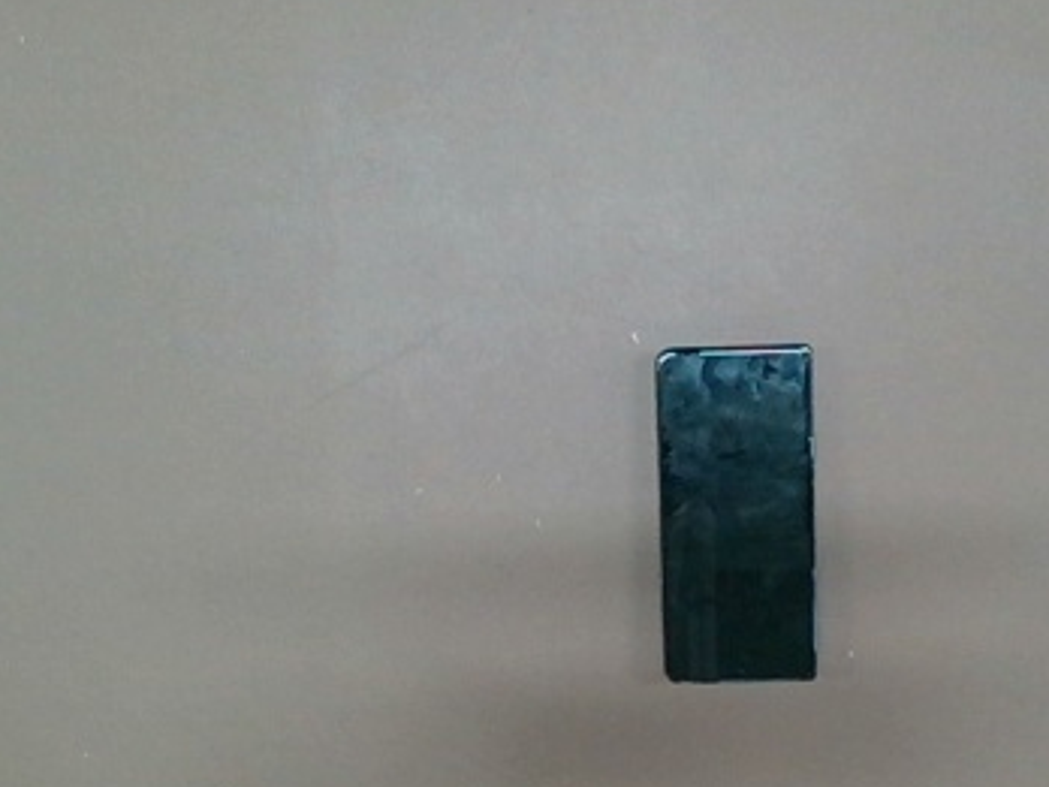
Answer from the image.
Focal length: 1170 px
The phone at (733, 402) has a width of 7.0 centimeters.
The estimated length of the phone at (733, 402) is 15.5 centimeters.
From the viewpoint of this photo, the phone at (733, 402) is 53.6 centimeters away.
